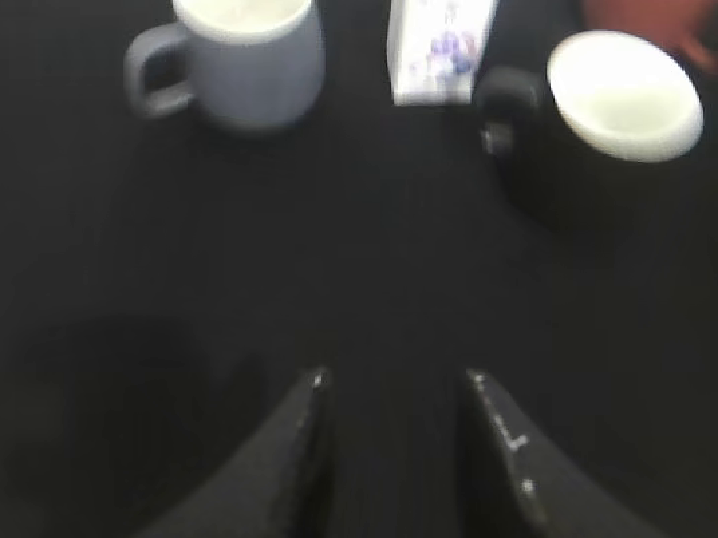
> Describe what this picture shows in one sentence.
A blurry close view of a dark surface with a few mugs and a small white box near the top, and two dark gripper fingers at the bottom.
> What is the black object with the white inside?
It is a mug.
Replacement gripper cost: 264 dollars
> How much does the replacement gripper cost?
The replacement gripper costs 264 dollars.
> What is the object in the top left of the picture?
A grey mug
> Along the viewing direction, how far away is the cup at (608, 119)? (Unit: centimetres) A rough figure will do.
36 cm
